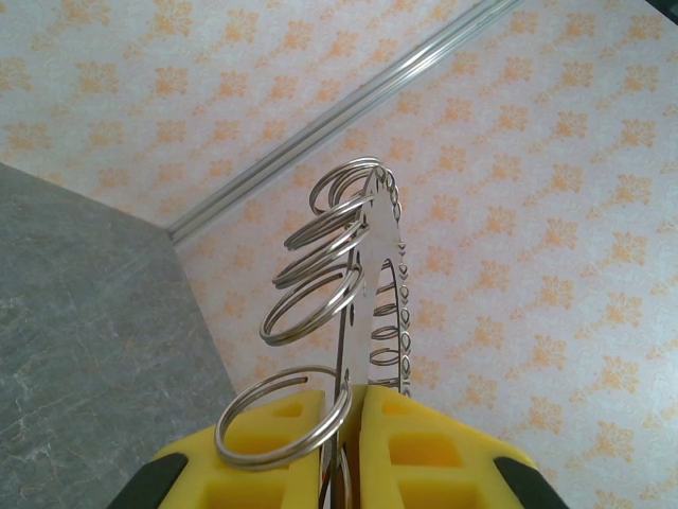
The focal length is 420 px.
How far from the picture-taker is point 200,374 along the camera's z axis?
64.2 centimetres

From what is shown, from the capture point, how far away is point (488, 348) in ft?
2.190

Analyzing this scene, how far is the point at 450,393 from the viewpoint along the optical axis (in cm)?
67.1

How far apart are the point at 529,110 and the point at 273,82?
0.443 metres

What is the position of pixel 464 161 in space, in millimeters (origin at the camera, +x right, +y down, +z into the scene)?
(233, -167, 741)

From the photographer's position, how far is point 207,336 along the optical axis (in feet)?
2.375

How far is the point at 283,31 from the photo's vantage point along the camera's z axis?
0.611 m

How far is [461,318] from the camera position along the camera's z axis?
690 millimetres

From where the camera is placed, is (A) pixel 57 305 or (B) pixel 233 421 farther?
(A) pixel 57 305

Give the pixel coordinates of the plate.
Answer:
(378, 286)

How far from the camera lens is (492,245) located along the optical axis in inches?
27.51

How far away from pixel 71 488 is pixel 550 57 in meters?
0.907

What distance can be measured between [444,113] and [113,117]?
0.552 m

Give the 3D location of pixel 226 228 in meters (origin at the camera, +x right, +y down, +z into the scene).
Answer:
(-0.222, -0.055, 0.859)

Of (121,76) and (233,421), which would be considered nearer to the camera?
(233,421)

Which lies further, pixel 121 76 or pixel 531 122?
pixel 531 122

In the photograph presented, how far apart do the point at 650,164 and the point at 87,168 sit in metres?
0.872

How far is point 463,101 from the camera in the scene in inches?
30.05
